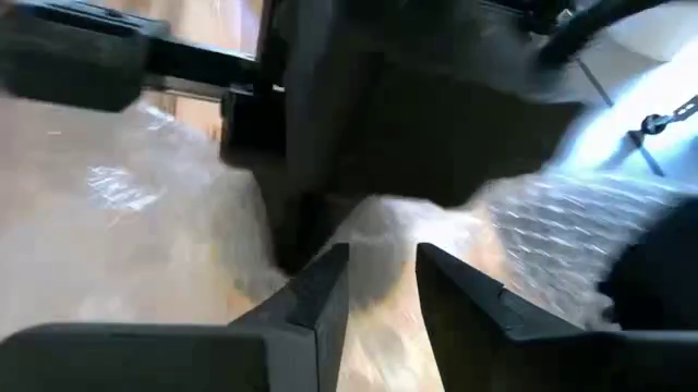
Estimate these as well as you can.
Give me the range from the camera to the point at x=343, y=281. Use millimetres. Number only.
79
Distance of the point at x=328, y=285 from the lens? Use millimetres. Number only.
77
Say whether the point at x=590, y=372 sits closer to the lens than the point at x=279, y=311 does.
yes
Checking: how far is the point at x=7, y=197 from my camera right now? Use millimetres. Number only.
232
